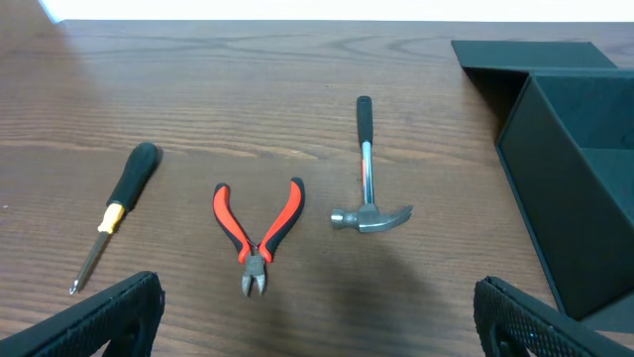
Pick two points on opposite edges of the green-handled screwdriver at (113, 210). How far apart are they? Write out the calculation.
Real span ≈ 14.2 cm
Endpoints: (69, 289), (152, 144)
Apparent span = √((152 - 69)² + (289 - 144)²) = 167 px
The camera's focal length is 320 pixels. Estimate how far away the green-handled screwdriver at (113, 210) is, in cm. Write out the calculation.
Depth = focal length × real span / apparent span = 320 × 14.2 / 167 = 27.2 cm
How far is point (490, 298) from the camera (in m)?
0.087
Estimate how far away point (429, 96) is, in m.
0.389
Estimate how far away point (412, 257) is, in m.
0.245
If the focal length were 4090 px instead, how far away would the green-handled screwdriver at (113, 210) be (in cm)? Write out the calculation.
Depth = focal length × real span / apparent span = 4090 × 14.2 / 167 = 347.8 cm
